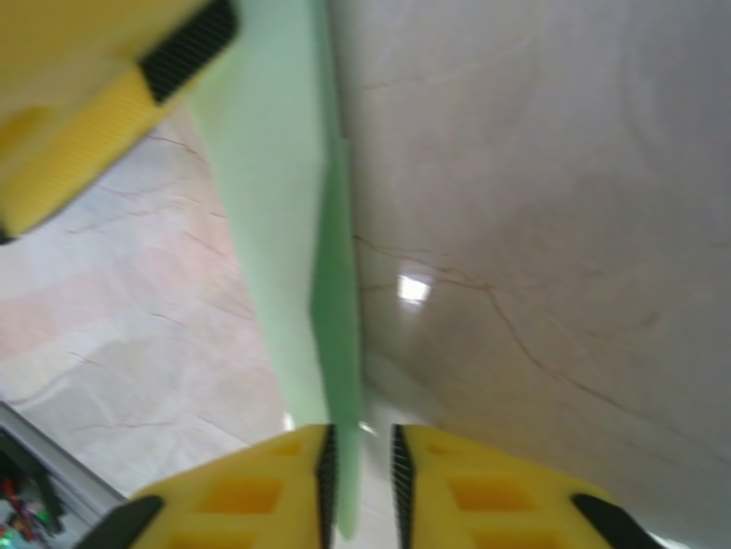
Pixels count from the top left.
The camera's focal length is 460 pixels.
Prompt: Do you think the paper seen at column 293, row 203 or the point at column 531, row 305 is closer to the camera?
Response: the point at column 531, row 305

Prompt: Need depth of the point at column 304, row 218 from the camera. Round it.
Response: 0.09 m

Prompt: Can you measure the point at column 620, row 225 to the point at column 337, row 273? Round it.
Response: 0.05 m

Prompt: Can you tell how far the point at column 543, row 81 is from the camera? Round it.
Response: 0.06 m

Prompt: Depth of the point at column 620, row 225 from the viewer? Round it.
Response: 0.06 m

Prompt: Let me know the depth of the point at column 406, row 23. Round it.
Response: 0.07 m

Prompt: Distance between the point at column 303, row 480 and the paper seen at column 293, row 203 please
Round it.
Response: 0.05 m

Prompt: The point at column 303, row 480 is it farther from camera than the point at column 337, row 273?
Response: no

